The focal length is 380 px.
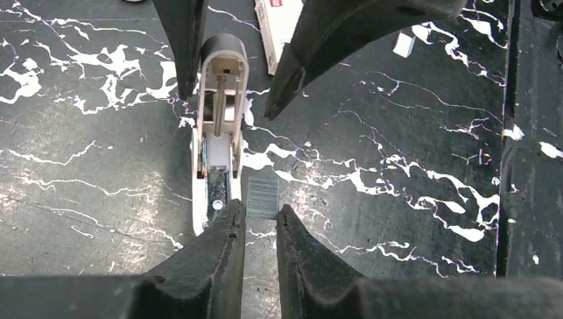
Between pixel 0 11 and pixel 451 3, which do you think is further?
pixel 0 11

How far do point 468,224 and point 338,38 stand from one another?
0.609ft

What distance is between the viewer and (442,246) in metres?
0.250

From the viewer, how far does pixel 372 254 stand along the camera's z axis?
23.5cm

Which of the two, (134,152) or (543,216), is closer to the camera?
(134,152)

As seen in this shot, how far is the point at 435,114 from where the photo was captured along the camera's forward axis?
28.2 centimetres

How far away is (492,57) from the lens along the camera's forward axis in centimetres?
31.6

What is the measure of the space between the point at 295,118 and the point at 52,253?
6.32 inches

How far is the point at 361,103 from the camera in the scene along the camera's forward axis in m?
0.268

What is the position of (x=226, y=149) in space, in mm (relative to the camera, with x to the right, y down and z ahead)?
(-30, -5, 207)

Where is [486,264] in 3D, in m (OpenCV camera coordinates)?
(0.136, 0.070, 0.254)

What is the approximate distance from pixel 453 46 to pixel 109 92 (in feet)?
0.852

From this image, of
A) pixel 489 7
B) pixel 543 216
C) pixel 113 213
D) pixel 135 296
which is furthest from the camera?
pixel 489 7

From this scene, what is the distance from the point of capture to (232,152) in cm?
20.9

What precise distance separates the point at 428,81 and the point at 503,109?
6.6cm

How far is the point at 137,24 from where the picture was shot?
0.794ft

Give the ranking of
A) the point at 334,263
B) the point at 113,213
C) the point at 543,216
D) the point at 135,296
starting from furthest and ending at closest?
the point at 543,216
the point at 113,213
the point at 334,263
the point at 135,296

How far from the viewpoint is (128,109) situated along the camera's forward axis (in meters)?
0.224

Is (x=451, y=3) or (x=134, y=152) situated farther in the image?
(x=134, y=152)

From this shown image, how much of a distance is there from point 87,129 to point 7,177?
48mm

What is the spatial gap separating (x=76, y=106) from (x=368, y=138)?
0.607 feet

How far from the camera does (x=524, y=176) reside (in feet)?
0.946

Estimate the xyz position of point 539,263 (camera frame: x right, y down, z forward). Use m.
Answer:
(0.180, 0.072, 0.267)
